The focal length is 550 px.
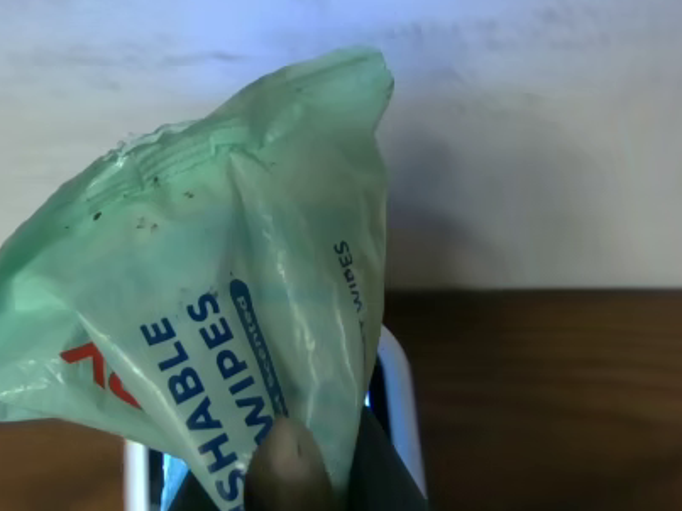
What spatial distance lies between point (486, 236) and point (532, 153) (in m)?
0.049

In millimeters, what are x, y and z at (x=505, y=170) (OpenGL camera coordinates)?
(59, 31, -209)

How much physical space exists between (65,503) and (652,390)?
0.838 feet

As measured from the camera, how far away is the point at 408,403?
16.2 cm

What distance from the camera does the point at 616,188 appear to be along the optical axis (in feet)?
0.713

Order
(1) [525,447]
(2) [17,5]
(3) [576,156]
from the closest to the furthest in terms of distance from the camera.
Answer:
(2) [17,5] < (3) [576,156] < (1) [525,447]

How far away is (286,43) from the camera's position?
0.165 meters

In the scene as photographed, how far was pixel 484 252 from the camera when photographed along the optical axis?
0.253 metres

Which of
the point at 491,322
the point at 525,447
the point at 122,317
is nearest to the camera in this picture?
the point at 122,317

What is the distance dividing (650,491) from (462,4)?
7.69 inches

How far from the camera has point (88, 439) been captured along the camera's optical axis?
0.775 ft

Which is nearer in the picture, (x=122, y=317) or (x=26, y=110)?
(x=122, y=317)

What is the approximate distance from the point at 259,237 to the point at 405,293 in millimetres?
202

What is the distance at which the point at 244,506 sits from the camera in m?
0.061

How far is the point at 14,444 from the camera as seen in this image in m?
0.234

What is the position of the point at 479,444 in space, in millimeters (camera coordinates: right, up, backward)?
(57, -79, -235)

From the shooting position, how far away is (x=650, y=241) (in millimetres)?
244

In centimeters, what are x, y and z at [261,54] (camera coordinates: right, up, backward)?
(-2.5, 6.2, -16.8)

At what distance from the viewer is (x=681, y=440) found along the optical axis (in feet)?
0.773

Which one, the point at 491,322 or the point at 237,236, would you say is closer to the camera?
the point at 237,236

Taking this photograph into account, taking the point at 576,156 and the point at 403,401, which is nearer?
the point at 403,401

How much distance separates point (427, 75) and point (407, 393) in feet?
0.318

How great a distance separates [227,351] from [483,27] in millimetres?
130
